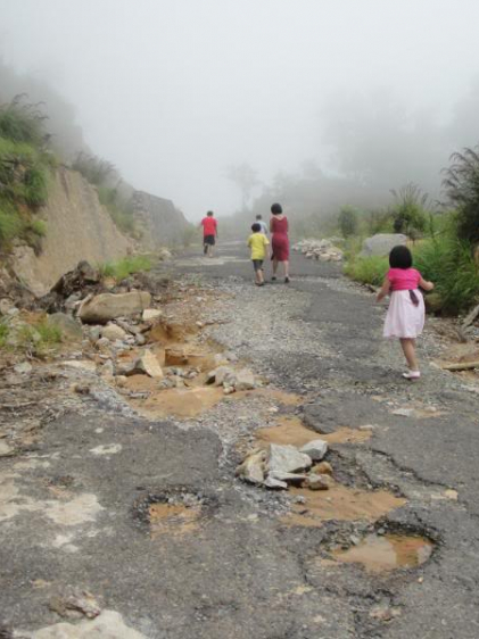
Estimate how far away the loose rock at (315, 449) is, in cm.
331.1
